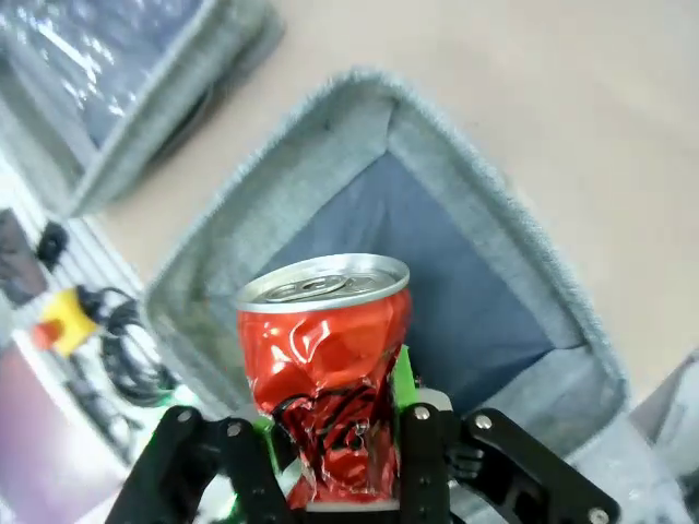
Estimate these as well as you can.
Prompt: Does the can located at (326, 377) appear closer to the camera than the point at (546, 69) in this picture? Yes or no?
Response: yes

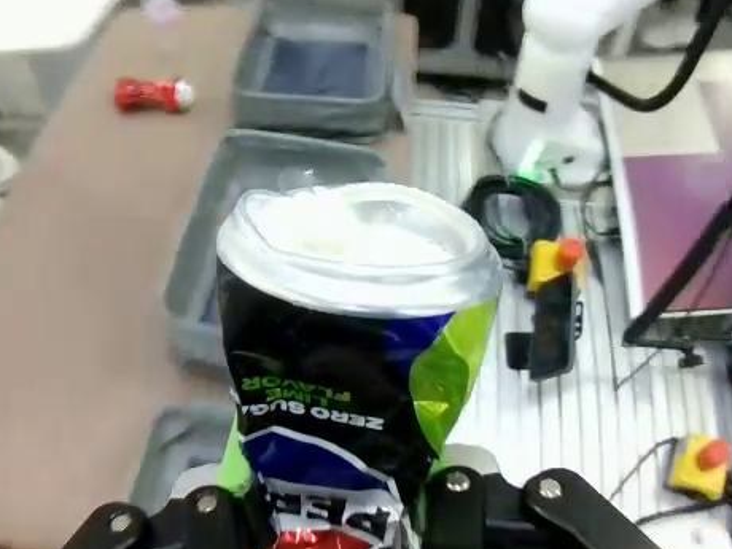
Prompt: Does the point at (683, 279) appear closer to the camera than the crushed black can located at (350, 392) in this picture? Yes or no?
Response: no

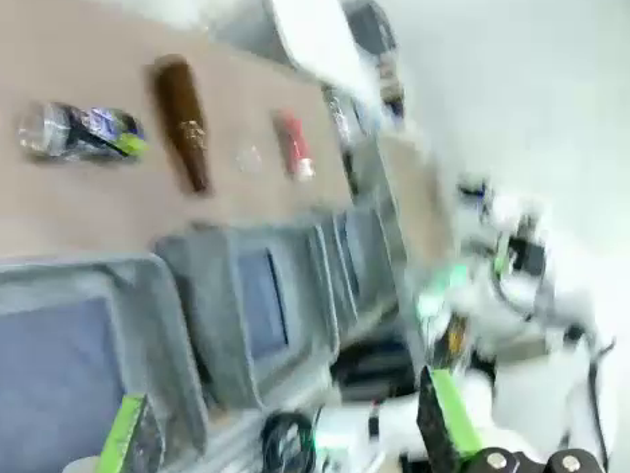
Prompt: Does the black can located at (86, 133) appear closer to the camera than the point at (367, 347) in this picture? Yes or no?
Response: yes

